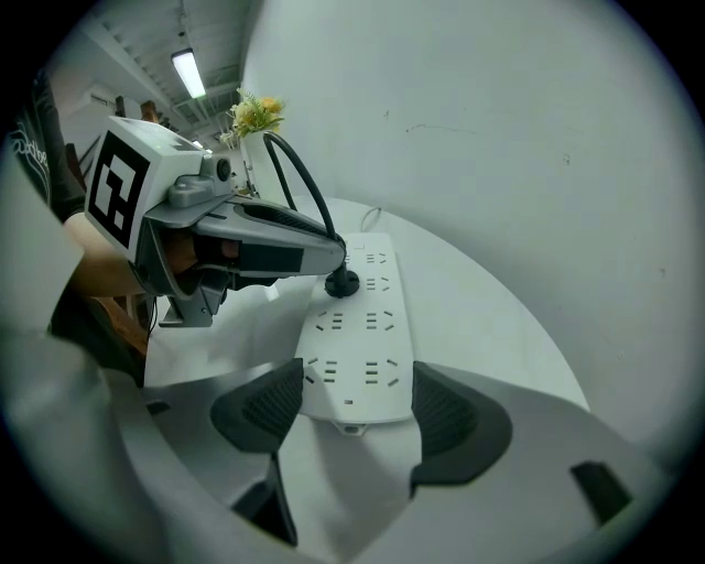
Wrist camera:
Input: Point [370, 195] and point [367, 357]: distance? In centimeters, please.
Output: Somewhere around 43.4 cm.
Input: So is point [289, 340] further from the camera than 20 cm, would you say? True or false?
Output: false
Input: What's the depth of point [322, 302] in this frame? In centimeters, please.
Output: 15.7 cm from the camera.
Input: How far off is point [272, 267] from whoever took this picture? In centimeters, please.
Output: The depth is 10.6 cm.
